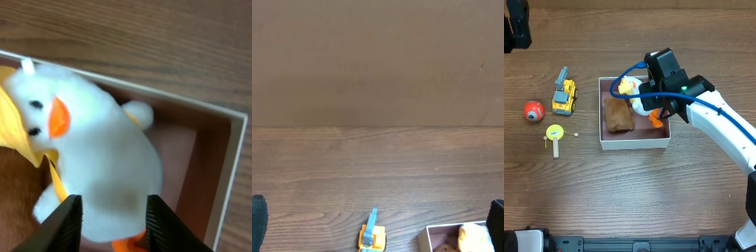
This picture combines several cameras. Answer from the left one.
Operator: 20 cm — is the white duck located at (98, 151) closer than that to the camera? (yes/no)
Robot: yes
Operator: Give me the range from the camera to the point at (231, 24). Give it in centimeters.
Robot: 21.8 cm
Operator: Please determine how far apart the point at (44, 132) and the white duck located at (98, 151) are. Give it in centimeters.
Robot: 3.1 cm
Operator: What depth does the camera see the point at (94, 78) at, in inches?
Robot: 5.2 in
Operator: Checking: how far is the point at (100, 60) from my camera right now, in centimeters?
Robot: 22.0 cm
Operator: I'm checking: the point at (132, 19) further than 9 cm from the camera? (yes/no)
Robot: yes
